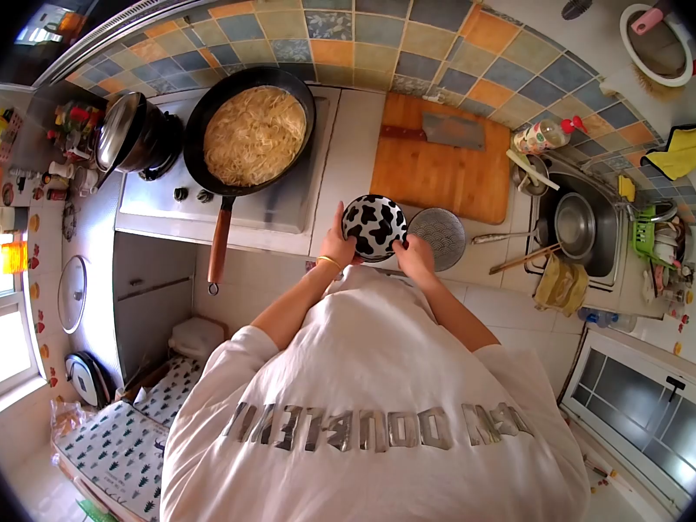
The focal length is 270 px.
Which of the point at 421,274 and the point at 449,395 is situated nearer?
the point at 449,395

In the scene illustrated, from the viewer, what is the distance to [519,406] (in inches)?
8.40

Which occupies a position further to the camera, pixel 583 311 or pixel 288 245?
pixel 583 311

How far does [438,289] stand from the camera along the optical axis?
1.499ft

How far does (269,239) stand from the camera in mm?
686

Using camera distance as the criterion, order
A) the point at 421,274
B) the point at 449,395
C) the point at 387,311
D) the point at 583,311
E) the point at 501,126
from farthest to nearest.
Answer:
the point at 583,311 > the point at 501,126 > the point at 421,274 > the point at 387,311 > the point at 449,395

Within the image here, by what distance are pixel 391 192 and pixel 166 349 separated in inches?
48.78

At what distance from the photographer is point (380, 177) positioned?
25.89 inches

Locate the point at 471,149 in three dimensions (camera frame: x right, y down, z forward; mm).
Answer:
(338, -311, 637)

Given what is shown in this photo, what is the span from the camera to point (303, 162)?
709 millimetres

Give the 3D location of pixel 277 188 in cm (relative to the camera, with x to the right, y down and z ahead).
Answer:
(-21.9, -22.7, 79.6)

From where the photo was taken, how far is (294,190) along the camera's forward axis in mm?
732

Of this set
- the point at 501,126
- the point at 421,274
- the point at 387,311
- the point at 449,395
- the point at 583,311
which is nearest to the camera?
the point at 449,395

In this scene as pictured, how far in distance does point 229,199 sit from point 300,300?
0.900 feet

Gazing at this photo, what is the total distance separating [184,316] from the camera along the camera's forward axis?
1.271 meters

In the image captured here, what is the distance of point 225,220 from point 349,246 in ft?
0.863

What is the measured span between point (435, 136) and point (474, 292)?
1092mm

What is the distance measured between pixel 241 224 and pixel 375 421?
617mm

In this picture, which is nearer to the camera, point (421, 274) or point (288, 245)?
point (421, 274)

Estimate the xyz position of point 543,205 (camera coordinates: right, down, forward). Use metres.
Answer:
(0.861, -0.253, 0.933)

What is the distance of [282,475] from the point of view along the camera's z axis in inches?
5.78

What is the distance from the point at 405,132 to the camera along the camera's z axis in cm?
62.0

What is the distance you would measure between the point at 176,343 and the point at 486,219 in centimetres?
141.5
